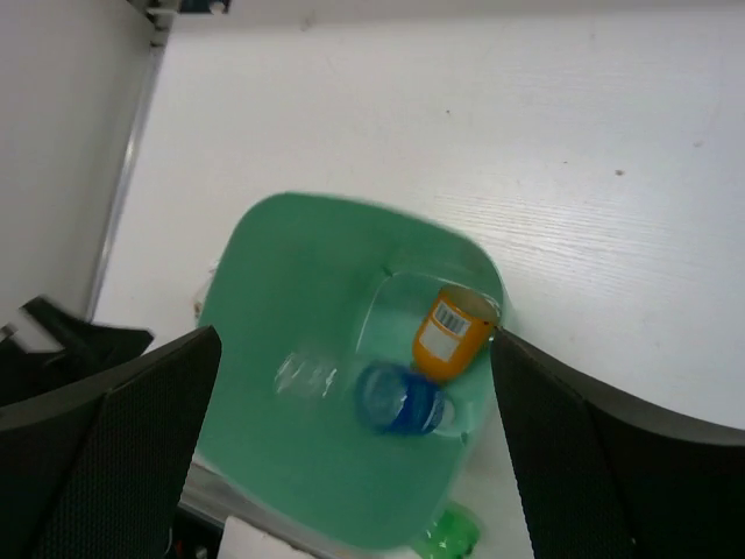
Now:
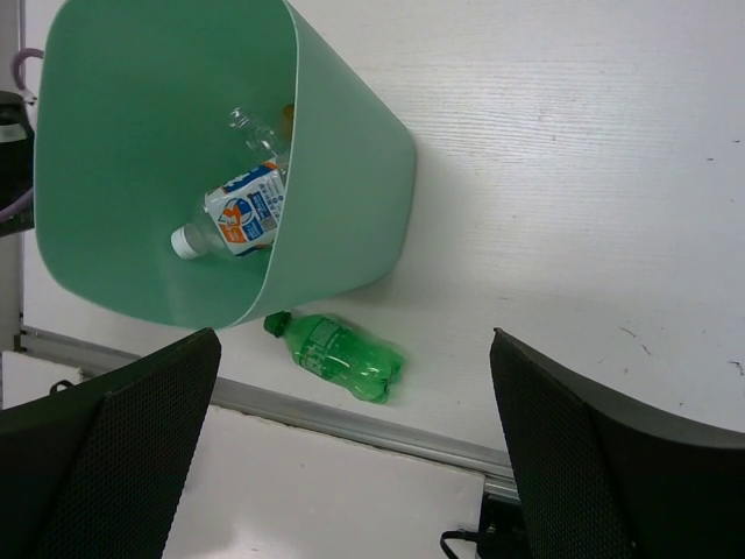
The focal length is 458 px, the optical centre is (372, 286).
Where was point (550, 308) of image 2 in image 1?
hidden
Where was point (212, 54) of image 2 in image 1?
[364, 234]
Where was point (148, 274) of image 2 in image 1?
[270, 438]
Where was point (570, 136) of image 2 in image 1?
[675, 347]
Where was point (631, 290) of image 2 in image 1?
hidden
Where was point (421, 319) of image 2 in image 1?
[501, 492]
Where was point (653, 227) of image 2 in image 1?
out of view
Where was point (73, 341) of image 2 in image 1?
hidden
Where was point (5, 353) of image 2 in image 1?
hidden
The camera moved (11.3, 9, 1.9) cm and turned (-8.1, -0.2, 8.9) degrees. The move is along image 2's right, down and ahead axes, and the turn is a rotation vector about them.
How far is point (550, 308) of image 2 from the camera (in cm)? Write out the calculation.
In image 1: hidden, so can't triangulate
Depth by eye ≈ 43.8 cm
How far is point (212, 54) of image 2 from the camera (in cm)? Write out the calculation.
In image 1: (364, 234)
Lens distortion: small
With the camera's turn undone = (364, 234) rotated by (8.1, 0.2, -8.9) degrees = (352, 169)
Disparity in x = 352 − 212 = 140 px
Pixels from centre = 352 − 372 = -20 px
Depth = (focal length × move right − pixels from centre × move ahead) / disparity = (458 × 11.3 − (-20) × 1.9) / 140 = (5175.4 − (-38)) / 140 = 5213.4 / 140 = 37.2 cm
